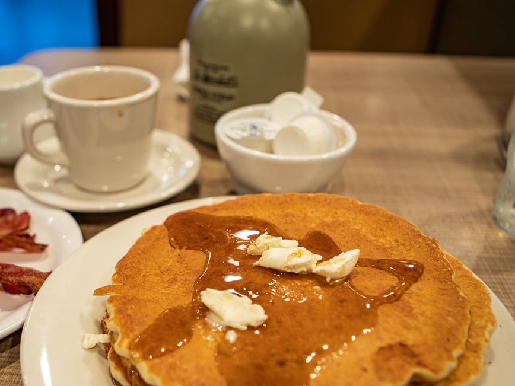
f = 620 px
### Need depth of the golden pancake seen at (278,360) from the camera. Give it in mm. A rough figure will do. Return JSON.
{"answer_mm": 301}

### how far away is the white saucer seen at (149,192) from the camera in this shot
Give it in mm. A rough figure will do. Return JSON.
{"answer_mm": 518}

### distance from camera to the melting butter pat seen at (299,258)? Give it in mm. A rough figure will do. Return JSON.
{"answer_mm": 343}

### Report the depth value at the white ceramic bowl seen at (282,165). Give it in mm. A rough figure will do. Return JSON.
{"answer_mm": 468}

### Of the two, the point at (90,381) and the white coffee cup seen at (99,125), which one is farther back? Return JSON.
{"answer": "white coffee cup seen at (99,125)"}

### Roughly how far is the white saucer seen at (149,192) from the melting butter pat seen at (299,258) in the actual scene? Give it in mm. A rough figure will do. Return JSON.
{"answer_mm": 207}

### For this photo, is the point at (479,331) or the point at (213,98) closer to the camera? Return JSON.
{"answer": "point at (479,331)"}

